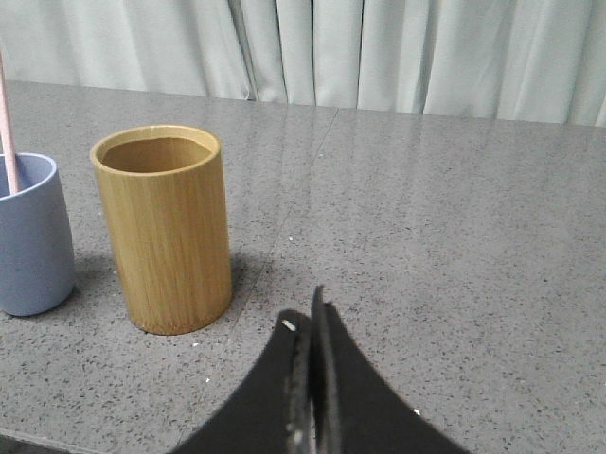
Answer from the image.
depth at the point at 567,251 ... 43.0 centimeters
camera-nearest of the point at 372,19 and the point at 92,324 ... the point at 92,324
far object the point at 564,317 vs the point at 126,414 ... the point at 564,317
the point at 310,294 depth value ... 37.6 centimeters
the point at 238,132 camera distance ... 68.2 centimeters
